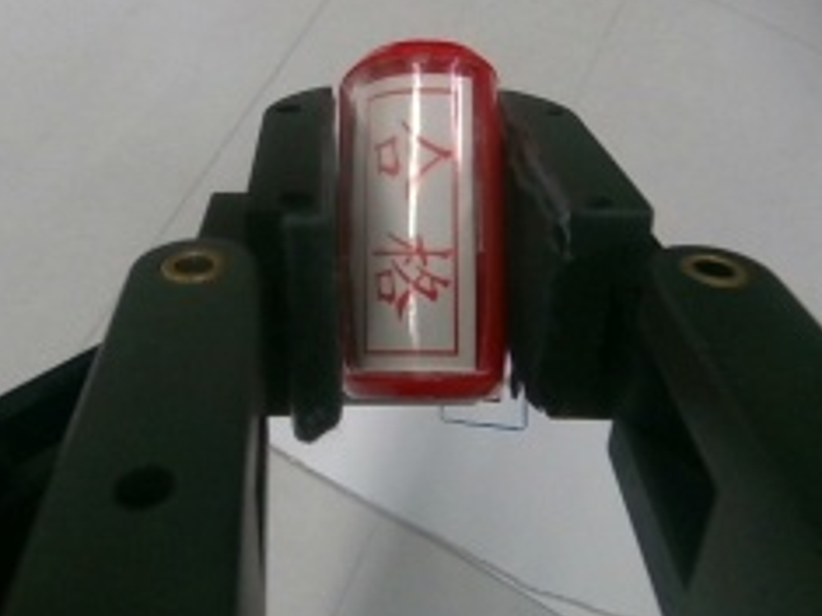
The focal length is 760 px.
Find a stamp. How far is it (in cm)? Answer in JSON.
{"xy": [417, 229], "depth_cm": 9.9}
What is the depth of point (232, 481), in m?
0.054
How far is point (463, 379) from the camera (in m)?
0.097
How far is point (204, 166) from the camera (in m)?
0.234
